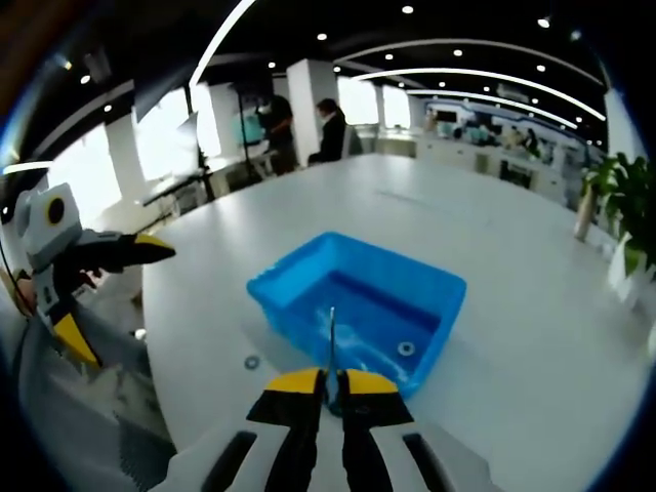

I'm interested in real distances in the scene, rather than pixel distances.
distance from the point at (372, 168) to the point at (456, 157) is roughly 1.91 m
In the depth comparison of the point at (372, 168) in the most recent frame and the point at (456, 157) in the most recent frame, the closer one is the point at (372, 168) in the most recent frame.
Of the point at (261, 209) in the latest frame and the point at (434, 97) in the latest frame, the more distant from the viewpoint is the point at (434, 97) in the latest frame.
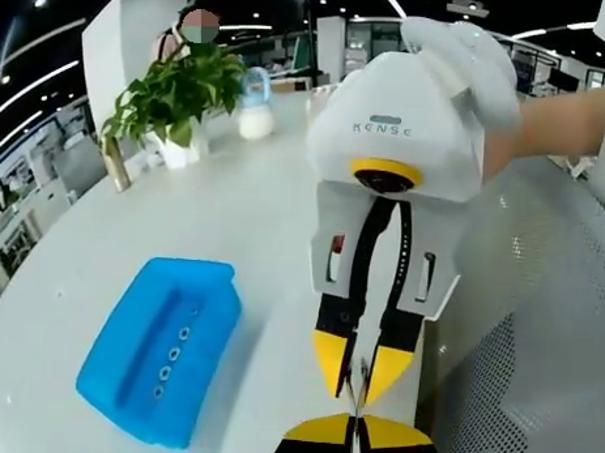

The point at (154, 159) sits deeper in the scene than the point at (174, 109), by 0.22 m.
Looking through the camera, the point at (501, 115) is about 0.07 m away.
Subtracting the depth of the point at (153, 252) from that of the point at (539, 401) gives -0.28 m.
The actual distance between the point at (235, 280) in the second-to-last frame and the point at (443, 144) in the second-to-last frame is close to 2.65 m.
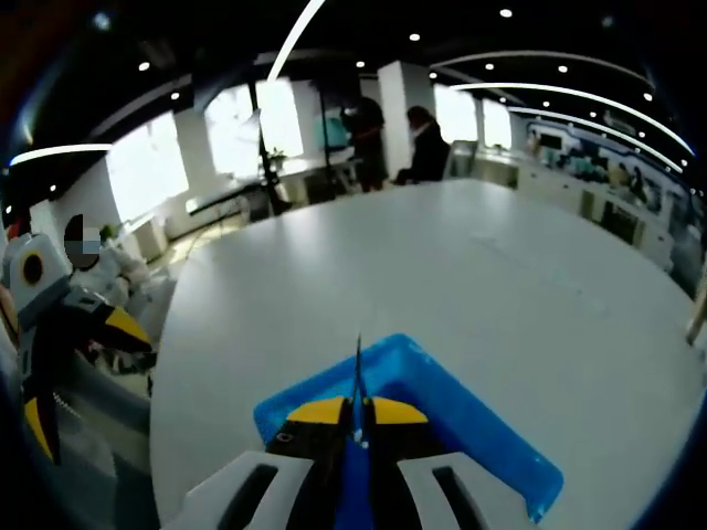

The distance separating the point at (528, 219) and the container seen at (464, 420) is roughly 0.60 m.
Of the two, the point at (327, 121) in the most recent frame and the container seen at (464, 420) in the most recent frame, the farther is the point at (327, 121) in the most recent frame.
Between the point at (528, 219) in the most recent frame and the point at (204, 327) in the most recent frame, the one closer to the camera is the point at (204, 327) in the most recent frame.
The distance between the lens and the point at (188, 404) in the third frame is 0.18 m.
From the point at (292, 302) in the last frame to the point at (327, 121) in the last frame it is 1.85 m.
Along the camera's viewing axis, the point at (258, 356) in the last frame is 0.23 m out.
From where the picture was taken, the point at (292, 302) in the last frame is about 0.31 m away.
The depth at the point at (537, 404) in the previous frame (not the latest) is 0.11 m.
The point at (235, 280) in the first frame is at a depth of 0.30 m.
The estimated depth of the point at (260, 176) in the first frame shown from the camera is 2.33 m.
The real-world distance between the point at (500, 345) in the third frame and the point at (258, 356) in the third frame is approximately 0.26 m.
